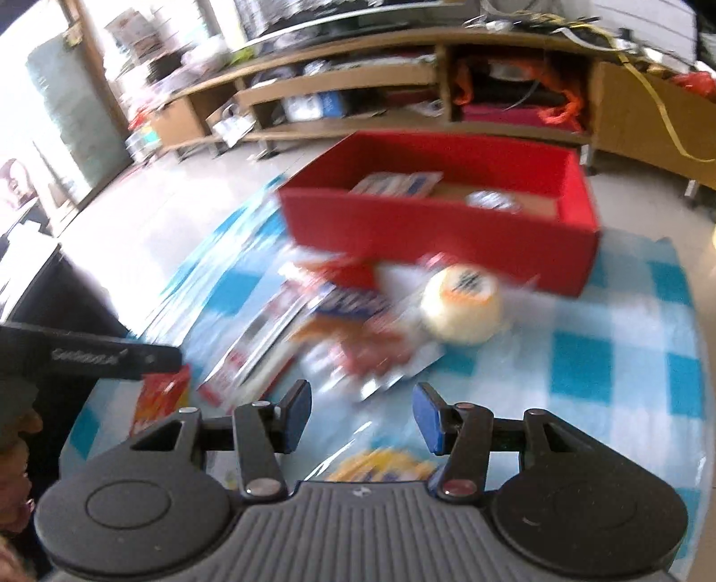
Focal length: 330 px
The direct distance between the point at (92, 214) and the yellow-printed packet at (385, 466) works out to 93.9 inches.
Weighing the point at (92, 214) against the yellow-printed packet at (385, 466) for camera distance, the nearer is the yellow-printed packet at (385, 466).
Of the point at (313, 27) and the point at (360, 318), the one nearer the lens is the point at (360, 318).
